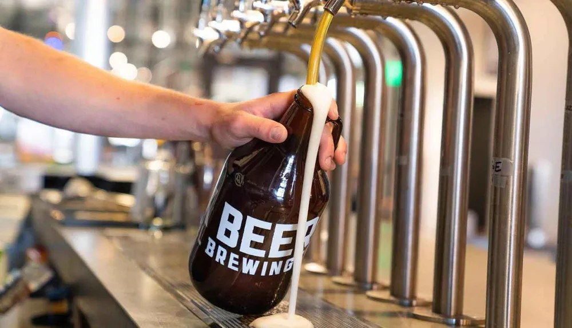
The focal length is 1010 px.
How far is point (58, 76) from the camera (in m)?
1.477
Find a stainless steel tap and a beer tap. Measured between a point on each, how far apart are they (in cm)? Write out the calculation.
Stainless steel tap: pixel (347, 113), depth ≈ 189.2 cm
Beer tap: pixel (403, 135), depth ≈ 161.0 cm
Offset in the image plane ≈ 8.7 cm
Depth offset = 189.2 − 161.0 = 28.2 cm
Total distance = √(offset in the image plane² + depth offset²) = √(8.7² + 28.2²) = 29.5 cm
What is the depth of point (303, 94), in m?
1.262
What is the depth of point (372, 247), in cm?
170.9
